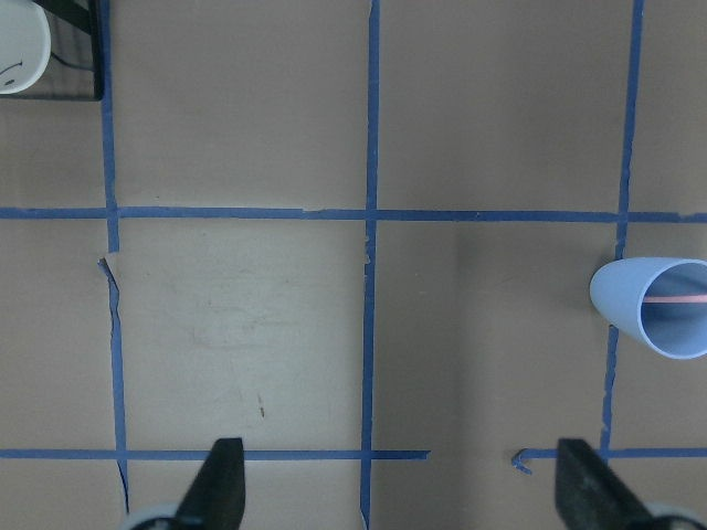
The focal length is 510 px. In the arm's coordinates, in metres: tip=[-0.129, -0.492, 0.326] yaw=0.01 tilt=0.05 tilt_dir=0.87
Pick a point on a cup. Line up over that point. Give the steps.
Cup: at (671, 325)
Going straight down, the gripper lands at: (360, 301)
Error right in the image ≈ 0.270 m
Error up in the image ≈ -0.020 m
Image right, in the arm's axes = (cos(yaw), sin(yaw)) = (cos(0.01), sin(0.01)) = (1.000, 0.010)
Image up, in the arm's axes = (-sin(yaw), cos(yaw)) = (-0.010, 1.000)
Move = error right × image right + error up × image up = 0.270 × (1.000, 0.010) + (-0.020) × (-0.010, 1.000) = (0.270, -0.017) m
New position = tip + move = (-0.129, -0.492) + (0.270, -0.017) = (0.141, -0.509) m
Length of the move = √(0.270² + (-0.017)²) = 0.271 m
Lined up before the move (within 0.02 m)? 0.271 ≥ 0.02, so no
